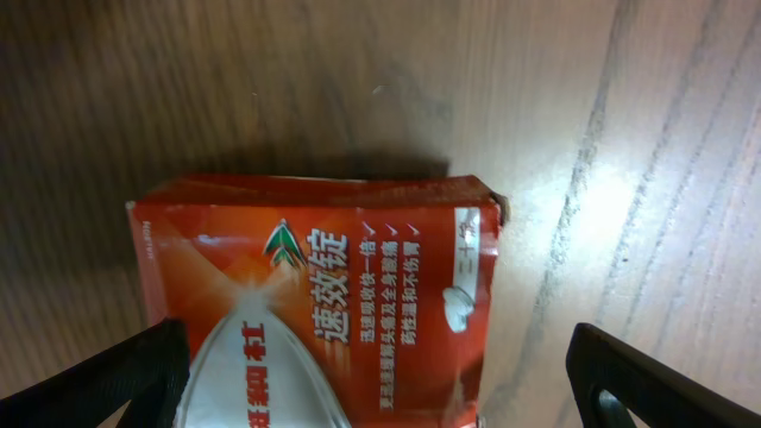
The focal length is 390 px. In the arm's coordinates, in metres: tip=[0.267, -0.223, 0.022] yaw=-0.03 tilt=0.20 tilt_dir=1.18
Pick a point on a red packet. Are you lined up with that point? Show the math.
Red packet: pixel (321, 275)
Going straight down, the gripper lands at: (375, 351)
Offset right in the picture: about -0.013 m
Offset up in the picture: about 0.021 m
Picture right, in the arm's axes = (cos(yaw), sin(yaw)) = (cos(-0.03), sin(-0.03)) = (1.000, -0.030)
Picture up, in the arm's axes = (-sin(yaw), cos(yaw)) = (0.030, 1.000)
Move = offset right * picture right + offset up * picture up = -0.013 * (1.000, -0.030) + 0.021 * (0.030, 1.000) = (-0.012, 0.021) m
Target = tip + move = (0.267, -0.223) + (-0.012, 0.021) = (0.255, -0.202) m
Distance to move = sqrt((-0.012)^2 + 0.021^2) = 0.024 m
Lined up (within 0.02 m)? 0.024 >= 0.02, so no
